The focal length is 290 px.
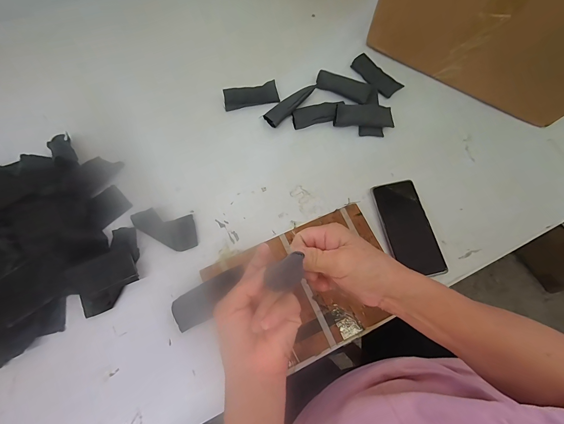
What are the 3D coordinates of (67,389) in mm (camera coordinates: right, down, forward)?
(-298, 246, 392)

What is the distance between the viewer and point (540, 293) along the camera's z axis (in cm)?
120.5

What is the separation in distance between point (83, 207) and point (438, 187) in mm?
592

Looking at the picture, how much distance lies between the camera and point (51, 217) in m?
0.432

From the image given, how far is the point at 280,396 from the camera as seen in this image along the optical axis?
24.3cm

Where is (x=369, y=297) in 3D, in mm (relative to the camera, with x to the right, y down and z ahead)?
(82, 80, 269)

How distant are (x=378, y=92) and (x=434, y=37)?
0.122 m

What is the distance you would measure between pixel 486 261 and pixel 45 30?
98.9cm

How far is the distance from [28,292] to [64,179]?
0.178m

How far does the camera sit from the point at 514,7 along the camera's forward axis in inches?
16.57

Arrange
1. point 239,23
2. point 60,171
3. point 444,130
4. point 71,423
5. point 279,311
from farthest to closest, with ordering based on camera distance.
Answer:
point 239,23 → point 444,130 → point 60,171 → point 71,423 → point 279,311

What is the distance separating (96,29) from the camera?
648 mm

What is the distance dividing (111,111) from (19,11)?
0.396m

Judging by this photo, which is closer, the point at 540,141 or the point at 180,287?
the point at 180,287

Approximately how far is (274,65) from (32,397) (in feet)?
2.203

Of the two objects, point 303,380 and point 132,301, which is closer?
point 132,301

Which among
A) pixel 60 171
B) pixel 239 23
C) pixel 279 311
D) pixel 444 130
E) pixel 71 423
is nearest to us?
pixel 279 311

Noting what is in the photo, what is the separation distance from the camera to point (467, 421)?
240 millimetres

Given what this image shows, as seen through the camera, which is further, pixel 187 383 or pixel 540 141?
pixel 540 141

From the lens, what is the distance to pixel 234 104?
542 millimetres

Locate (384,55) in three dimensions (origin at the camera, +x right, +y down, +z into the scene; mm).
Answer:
(208, -316, 589)

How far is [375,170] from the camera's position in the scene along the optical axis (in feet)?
1.705

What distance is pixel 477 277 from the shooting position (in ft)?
3.793
